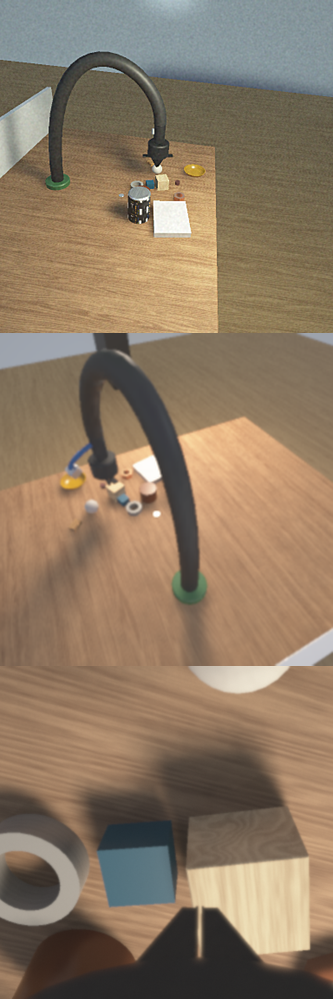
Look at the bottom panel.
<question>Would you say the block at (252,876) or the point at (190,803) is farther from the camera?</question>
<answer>the point at (190,803)</answer>
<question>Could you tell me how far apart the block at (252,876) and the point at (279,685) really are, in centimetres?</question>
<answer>approximately 7.7 centimetres</answer>
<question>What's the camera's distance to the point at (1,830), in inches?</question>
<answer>approximately 7.5 inches</answer>
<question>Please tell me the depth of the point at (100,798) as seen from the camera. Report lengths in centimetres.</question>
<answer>approximately 19.7 centimetres</answer>
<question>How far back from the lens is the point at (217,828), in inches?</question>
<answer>approximately 7.2 inches</answer>
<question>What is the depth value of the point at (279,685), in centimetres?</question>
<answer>approximately 16.8 centimetres</answer>
